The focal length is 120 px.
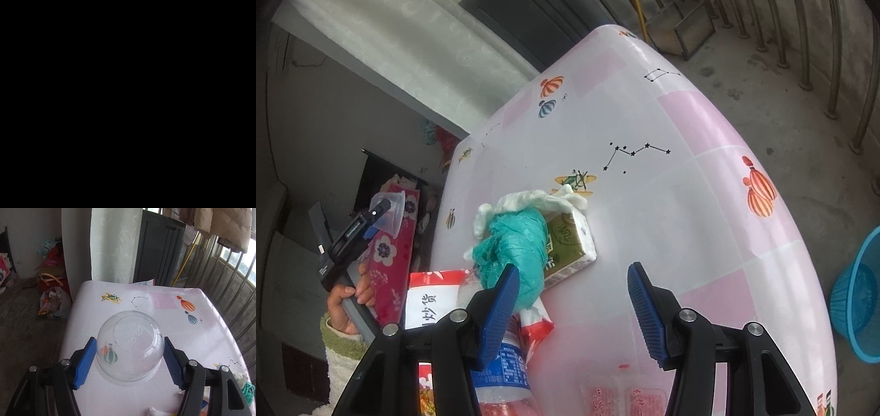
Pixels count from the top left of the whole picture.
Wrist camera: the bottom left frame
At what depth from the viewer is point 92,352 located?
92 mm

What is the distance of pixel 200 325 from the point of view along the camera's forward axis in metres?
0.36

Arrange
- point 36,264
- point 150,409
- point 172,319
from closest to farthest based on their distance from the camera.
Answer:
point 150,409 < point 172,319 < point 36,264

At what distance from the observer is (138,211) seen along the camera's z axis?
478mm

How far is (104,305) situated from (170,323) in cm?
21.3

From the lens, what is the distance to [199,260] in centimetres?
124.7

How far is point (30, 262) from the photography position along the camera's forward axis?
1.15 meters

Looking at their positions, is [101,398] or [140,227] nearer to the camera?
[101,398]

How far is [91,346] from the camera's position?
92 millimetres

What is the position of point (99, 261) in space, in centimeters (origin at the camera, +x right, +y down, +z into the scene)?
(-15.4, -27.7, 59.2)

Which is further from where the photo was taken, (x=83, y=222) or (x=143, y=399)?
(x=83, y=222)

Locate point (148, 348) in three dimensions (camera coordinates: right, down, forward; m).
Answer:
(0.015, 0.028, 0.088)

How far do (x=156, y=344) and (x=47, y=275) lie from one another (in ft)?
3.23

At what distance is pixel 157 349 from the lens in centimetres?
9.0

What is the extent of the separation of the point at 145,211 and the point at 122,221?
0.20 meters

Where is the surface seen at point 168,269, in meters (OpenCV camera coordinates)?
(0.307, -0.321, 0.821)

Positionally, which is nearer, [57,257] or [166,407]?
[166,407]

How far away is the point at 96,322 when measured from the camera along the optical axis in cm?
31.6

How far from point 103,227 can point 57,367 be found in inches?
24.69

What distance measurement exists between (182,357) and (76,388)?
73 millimetres

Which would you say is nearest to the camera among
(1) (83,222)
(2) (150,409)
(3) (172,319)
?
(2) (150,409)

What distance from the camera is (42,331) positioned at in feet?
2.60

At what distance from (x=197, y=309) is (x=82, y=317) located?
0.41 meters
